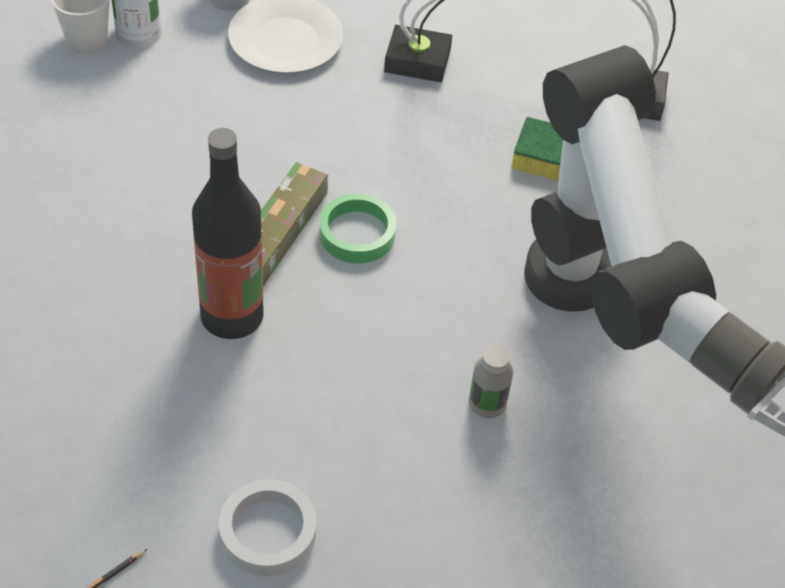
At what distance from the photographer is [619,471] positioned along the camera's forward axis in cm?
159.0

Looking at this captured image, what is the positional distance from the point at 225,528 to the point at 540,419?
15.22 inches

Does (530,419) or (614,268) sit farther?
(530,419)

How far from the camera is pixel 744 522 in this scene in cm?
155.9

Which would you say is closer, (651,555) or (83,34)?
(651,555)

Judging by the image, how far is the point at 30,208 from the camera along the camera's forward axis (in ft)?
5.844

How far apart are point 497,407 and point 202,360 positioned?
1.143 feet

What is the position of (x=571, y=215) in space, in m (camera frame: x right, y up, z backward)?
(0.206, 0.090, -1.623)

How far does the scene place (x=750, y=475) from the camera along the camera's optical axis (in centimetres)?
159.7

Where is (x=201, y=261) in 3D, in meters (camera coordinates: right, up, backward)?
(-0.214, 0.036, -1.579)

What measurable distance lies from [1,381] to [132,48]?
22.61 inches

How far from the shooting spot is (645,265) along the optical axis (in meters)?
1.383

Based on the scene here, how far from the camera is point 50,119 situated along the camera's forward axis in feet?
6.165

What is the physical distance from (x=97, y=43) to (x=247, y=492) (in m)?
0.749

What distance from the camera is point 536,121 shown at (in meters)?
1.879

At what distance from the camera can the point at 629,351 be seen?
66.73 inches

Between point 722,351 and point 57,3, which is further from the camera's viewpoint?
point 57,3
